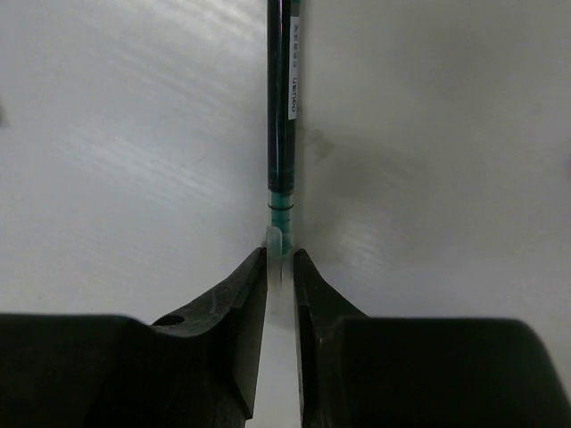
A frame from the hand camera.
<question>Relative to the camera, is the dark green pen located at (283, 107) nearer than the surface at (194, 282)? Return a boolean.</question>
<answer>True</answer>
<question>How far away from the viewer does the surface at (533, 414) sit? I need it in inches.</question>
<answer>That's 1.1 in.</answer>
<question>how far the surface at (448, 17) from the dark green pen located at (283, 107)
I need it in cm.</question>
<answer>Roughly 5.6 cm in a straight line.</answer>
